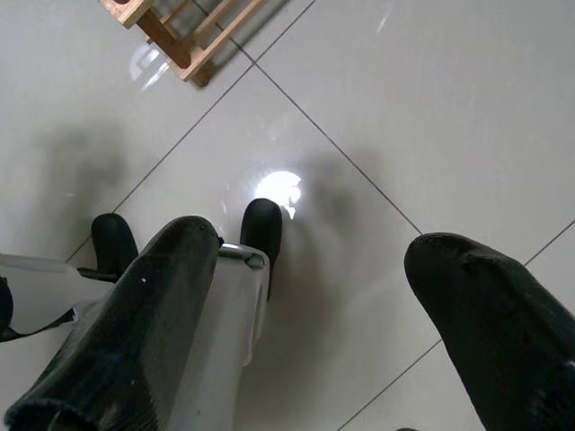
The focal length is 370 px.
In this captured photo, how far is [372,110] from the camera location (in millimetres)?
593

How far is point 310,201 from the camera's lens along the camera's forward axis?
61.4 centimetres

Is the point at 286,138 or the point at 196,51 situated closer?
the point at 196,51

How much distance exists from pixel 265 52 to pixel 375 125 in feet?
0.728

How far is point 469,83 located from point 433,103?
6.4cm

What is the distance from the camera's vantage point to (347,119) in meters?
0.598

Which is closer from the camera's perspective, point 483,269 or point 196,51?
point 483,269

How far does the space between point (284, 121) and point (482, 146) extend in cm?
33.1

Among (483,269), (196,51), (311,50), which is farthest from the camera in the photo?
(311,50)

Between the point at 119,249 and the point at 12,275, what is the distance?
0.850ft

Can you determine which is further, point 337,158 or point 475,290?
point 337,158

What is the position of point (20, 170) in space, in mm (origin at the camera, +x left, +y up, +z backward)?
(470, 76, -632)

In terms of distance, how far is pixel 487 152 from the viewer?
1.924 ft

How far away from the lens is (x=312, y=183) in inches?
24.18

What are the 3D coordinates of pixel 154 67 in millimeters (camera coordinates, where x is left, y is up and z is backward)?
(223, 249, -610)

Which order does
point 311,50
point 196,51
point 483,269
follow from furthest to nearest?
point 311,50, point 196,51, point 483,269

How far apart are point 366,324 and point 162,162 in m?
0.454

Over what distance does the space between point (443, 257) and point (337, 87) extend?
559 mm

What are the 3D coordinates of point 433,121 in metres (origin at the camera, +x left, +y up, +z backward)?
(-0.244, 0.151, -0.588)

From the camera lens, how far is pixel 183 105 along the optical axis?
610mm

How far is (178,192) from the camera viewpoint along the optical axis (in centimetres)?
62.6

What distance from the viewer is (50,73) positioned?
0.614 m

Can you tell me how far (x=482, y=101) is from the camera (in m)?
0.579
